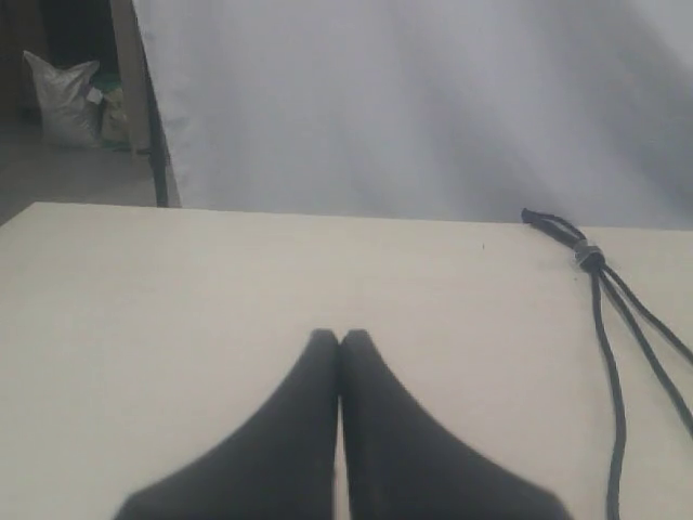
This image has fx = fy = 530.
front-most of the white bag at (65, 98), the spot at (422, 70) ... the spot at (422, 70)
